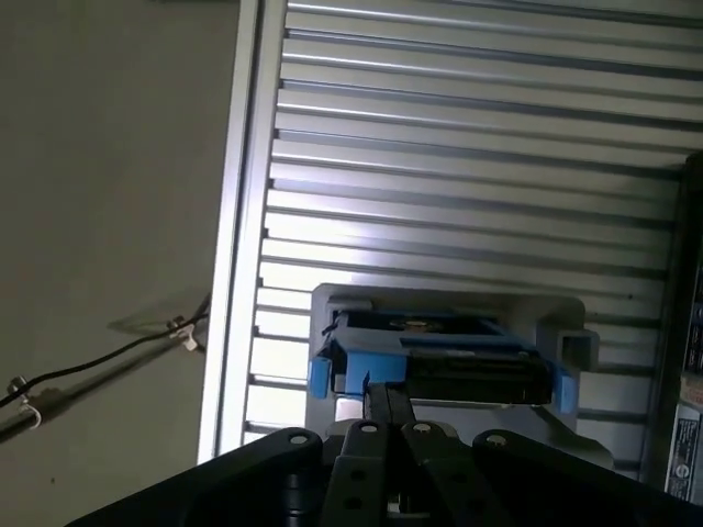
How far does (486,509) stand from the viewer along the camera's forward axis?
8.1cm

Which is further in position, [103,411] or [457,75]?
[103,411]

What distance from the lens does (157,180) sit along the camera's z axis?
1148 millimetres

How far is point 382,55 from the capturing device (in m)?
0.341

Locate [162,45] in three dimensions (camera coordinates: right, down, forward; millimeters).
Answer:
(-502, -597, 1145)

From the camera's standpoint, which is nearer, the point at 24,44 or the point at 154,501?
the point at 154,501

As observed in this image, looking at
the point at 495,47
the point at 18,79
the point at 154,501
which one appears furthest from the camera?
the point at 18,79

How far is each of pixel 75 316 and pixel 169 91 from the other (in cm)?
65.1

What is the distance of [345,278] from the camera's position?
1.140 ft

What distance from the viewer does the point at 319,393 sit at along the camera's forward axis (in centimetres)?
18.8

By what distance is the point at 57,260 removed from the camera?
1.144 m

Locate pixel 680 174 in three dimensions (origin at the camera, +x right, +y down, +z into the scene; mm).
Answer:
(261, -76, 340)

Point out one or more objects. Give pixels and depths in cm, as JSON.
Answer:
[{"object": "disk", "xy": [439, 356], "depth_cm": 20.1}]

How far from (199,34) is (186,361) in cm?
87.1

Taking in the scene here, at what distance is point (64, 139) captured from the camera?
1144mm

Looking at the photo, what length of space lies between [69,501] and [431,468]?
1.477 m

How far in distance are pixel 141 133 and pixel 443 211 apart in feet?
3.507

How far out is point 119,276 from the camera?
3.780 feet
